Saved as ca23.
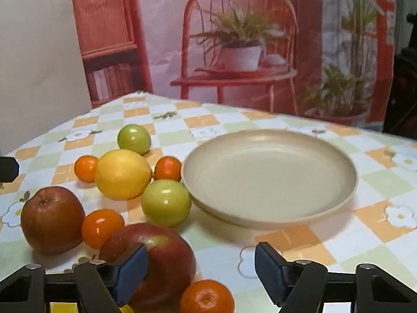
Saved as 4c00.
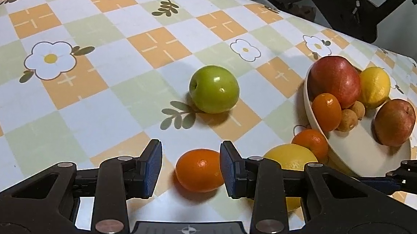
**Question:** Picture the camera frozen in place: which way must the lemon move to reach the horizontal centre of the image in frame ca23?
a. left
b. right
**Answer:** b

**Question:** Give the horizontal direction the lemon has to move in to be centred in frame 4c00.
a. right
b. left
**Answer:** b

